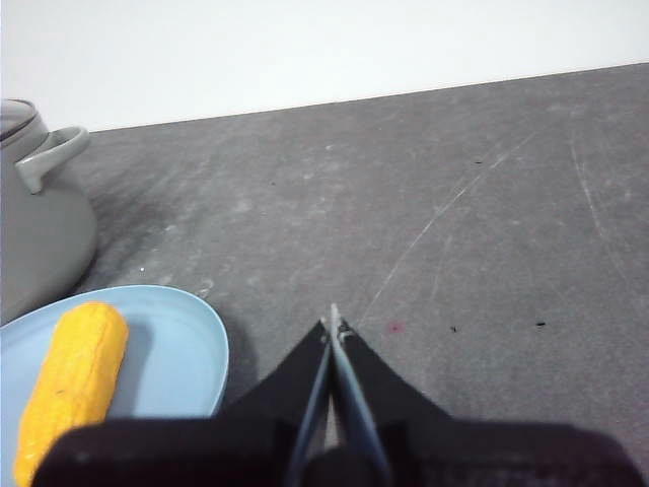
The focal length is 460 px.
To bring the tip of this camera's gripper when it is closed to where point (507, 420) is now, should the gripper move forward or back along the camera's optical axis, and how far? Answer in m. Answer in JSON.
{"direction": "forward", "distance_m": 0.100}

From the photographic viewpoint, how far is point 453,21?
65.9 cm

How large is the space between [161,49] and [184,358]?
0.588 m

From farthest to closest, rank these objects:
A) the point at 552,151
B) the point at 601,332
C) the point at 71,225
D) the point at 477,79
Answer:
1. the point at 477,79
2. the point at 552,151
3. the point at 71,225
4. the point at 601,332

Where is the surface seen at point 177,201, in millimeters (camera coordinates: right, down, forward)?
(-175, -46, 519)

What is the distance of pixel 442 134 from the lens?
56.4 cm

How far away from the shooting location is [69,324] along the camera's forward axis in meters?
0.287

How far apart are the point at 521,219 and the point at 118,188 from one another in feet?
1.548

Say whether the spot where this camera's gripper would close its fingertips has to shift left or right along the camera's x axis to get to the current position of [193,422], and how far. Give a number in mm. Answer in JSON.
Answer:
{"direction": "left", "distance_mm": 17}

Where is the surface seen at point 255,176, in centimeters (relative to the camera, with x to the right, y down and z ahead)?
(-9.3, -7.9, 54.6)

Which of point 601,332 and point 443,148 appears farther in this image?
point 443,148

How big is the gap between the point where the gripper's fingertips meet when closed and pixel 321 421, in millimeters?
31

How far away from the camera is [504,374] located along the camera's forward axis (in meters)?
0.257

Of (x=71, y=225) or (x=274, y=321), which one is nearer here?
(x=274, y=321)

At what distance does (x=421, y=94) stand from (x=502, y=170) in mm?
304

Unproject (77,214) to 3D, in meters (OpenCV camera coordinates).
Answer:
(-0.208, -0.022, 0.376)

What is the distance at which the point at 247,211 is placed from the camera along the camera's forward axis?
18.59 inches

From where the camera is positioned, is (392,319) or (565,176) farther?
(565,176)

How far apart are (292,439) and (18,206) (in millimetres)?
333

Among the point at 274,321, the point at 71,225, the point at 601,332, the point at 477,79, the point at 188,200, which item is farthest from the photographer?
the point at 477,79

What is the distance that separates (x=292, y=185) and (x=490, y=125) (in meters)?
0.258

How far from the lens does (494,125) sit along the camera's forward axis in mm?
564

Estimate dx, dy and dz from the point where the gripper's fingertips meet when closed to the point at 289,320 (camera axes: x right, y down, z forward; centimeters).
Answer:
(-3.0, 3.0, 18.9)

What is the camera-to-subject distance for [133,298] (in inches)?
13.34

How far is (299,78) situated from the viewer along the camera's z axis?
72.6 centimetres

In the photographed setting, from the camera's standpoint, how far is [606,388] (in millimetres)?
241

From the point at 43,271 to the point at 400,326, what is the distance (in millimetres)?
264
